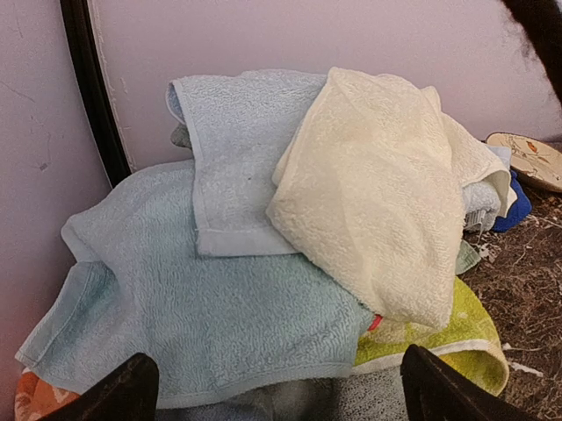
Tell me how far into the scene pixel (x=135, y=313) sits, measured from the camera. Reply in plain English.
Around 12.3 cm.

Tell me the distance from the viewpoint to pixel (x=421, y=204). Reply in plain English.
Looks like 16.1 cm.

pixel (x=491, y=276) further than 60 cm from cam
No.

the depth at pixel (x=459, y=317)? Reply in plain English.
I'd say 16.1 cm.

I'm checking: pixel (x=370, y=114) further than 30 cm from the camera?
No.

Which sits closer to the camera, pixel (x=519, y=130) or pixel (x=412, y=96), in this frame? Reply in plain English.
Pixel (x=412, y=96) sits closer.

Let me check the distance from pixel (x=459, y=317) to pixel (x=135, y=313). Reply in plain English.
I get 18.9 cm.

